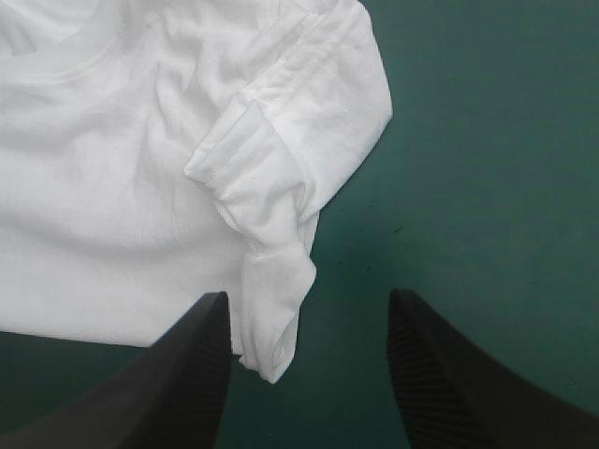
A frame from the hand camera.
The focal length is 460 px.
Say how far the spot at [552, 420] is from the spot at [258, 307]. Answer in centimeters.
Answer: 21.3
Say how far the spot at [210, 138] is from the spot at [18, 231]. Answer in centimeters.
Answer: 15.6
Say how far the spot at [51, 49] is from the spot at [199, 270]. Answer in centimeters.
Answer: 18.4
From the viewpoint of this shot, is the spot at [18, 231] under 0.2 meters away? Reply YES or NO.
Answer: NO
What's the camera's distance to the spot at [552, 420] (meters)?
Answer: 0.064
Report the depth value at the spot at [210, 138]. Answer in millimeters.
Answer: 279
